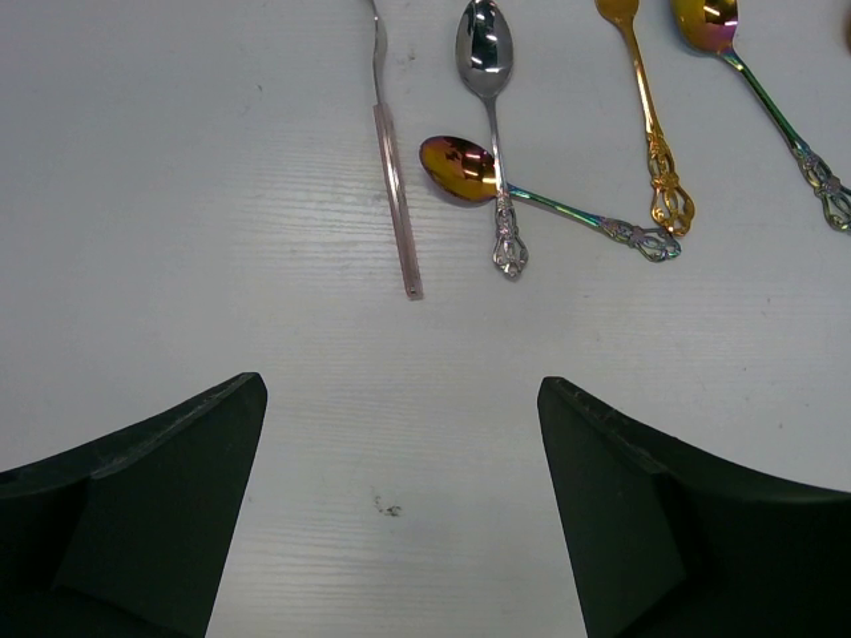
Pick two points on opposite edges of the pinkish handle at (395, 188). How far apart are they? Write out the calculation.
True span: about 11.9 cm
Edge pixels: (380, 103), (415, 298)
Span in the image = sqrt((415 - 380)^2 + (298 - 103)^2) = 198 px
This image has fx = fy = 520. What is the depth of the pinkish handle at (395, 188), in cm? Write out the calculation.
Depth = focal length * true span / span in the image = 520 * 11.9 / 198 = 31.3 cm
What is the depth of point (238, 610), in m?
0.296
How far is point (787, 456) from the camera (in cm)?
29.9
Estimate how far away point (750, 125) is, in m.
0.312
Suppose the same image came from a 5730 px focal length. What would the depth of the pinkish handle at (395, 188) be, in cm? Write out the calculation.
Depth = focal length * true span / span in the image = 5730 * 11.9 / 198 = 344.4 cm
